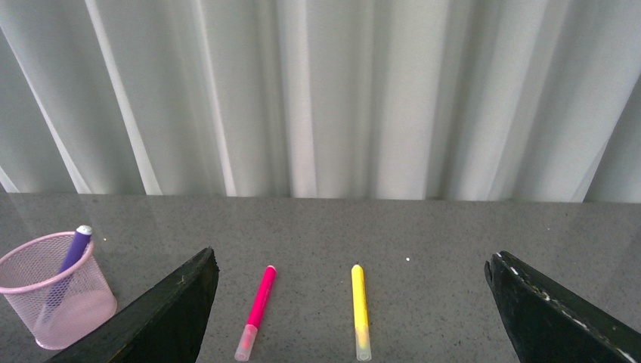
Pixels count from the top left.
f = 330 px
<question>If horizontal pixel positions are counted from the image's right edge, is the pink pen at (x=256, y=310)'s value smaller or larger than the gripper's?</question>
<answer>larger</answer>
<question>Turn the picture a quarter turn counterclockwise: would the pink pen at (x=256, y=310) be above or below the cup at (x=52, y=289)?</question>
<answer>above</answer>
